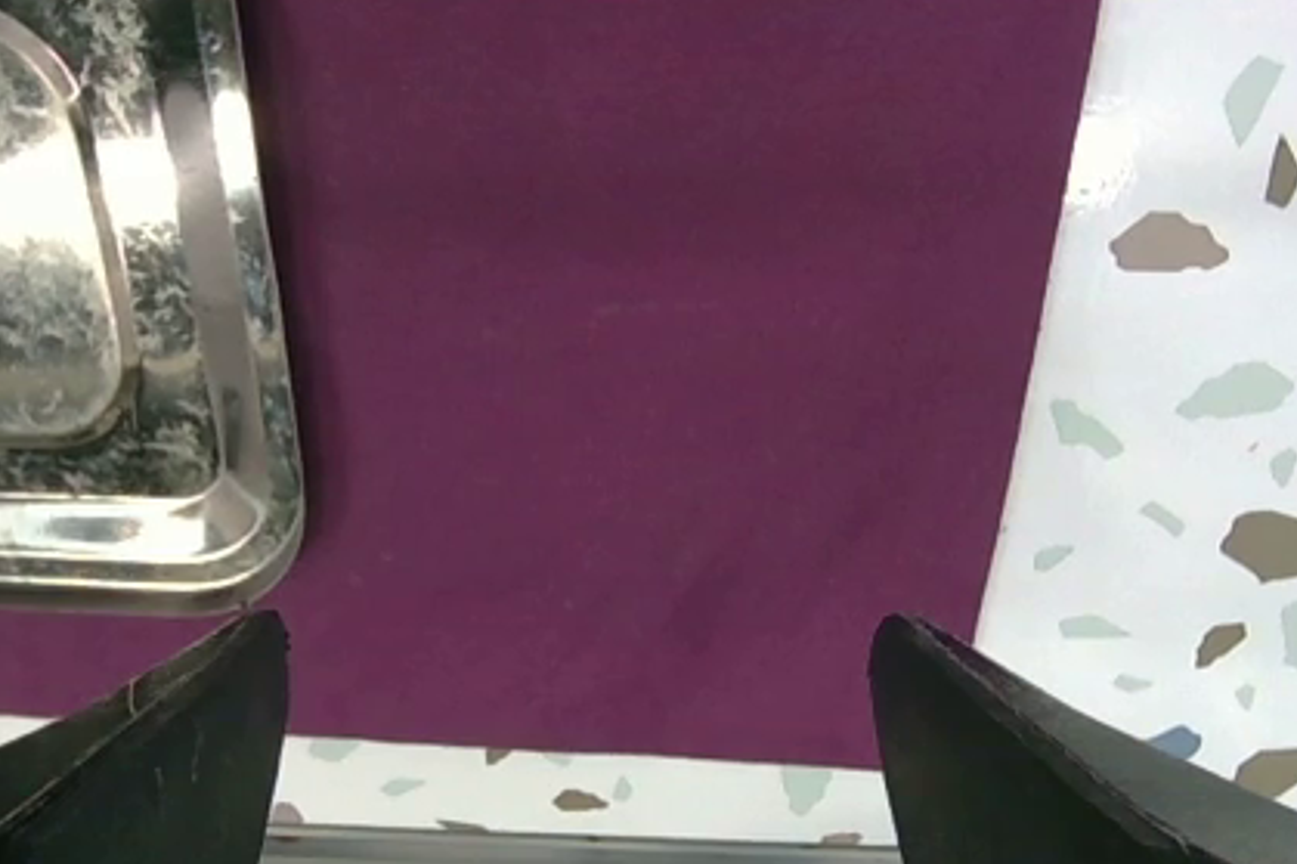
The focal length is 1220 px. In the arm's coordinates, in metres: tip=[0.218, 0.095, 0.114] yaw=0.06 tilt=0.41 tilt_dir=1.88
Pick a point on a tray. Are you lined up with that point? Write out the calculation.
Tray: at (72, 410)
Going straight down, the gripper lands at: (635, 344)
Error right in the picture ≈ -0.120 m
Error up in the picture ≈ -0.020 m
Picture right, in the arm's axes = (cos(yaw), sin(yaw)) = (cos(0.06), sin(0.06)) = (0.998, 0.060)
Picture up, in the arm's axes = (-sin(yaw), cos(yaw)) = (-0.060, 0.998)
Move = error right × picture right + error up × picture up = -0.120 × (0.998, 0.060) + (-0.020) × (-0.060, 0.998) = (-0.119, -0.027) m
New position = tip + move = (0.218, 0.095) + (-0.119, -0.027) = (0.099, 0.068) m
Distance to move = √((-0.119)² + (-0.027)²) = 0.122 m
Lined up (within 0.02 m)? 0.122 ≥ 0.02, so no
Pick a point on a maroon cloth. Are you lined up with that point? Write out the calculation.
Maroon cloth: at (670, 41)
Going straight down, the gripper lands at: (635, 344)
Error right in the picture ≈ 0.004 m
Error up in the picture ≈ 0.057 m
Picture right, in the arm's axes = (cos(yaw), sin(yaw)) = (cos(0.06), sin(0.06)) = (0.998, 0.060)
Picture up, in the arm's axes = (-sin(yaw), cos(yaw)) = (-0.060, 0.998)
Move = error right × picture right + error up × picture up = 0.004 × (0.998, 0.060) + 0.057 × (-0.060, 0.998) = (0.001, 0.057) m
New position = tip + move = (0.218, 0.095) + (0.001, 0.057) = (0.219, 0.152) m
Distance to move = √(0.001² + 0.057²) = 0.057 m
Lined up (within 0.02 m)? 0.057 ≥ 0.02, so no
